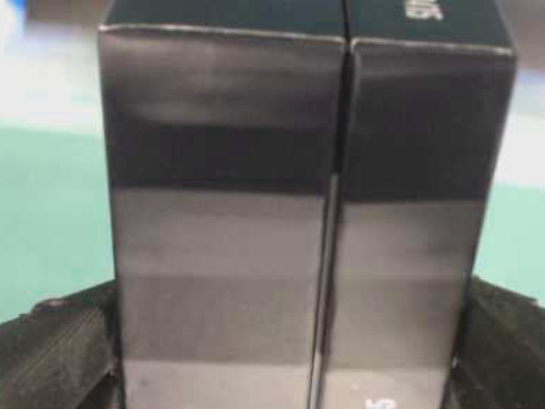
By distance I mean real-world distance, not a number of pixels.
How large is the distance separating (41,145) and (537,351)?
1.155 ft

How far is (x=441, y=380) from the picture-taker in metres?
0.139

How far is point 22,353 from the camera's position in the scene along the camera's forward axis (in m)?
0.111

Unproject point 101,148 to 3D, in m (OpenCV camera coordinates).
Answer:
(-0.080, -0.026, 0.429)

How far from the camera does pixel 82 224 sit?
439mm

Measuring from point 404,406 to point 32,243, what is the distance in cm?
32.8

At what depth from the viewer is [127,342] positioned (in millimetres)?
132

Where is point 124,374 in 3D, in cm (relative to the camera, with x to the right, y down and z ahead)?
(-2.2, 2.5, 13.5)

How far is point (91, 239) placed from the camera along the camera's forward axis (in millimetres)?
441

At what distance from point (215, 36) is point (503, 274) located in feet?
1.158

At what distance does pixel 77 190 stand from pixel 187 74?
0.342 metres

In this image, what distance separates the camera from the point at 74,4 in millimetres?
308

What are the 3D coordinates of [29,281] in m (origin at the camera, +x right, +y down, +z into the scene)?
(-0.119, 0.038, 0.445)

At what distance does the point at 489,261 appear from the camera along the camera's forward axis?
0.430 metres

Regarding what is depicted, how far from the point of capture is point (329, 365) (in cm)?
13.7

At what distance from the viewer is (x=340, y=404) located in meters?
0.142
